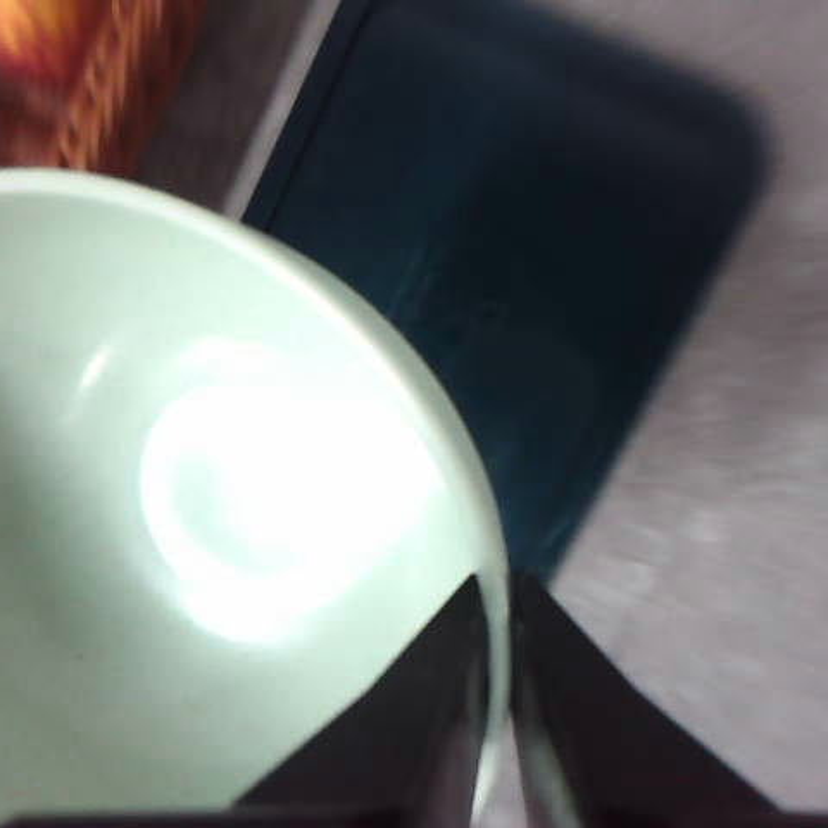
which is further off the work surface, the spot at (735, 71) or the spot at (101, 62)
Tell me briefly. It's the spot at (101, 62).
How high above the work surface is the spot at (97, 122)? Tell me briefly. Its height is 55 millimetres.
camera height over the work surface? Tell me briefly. It's 272 millimetres up.
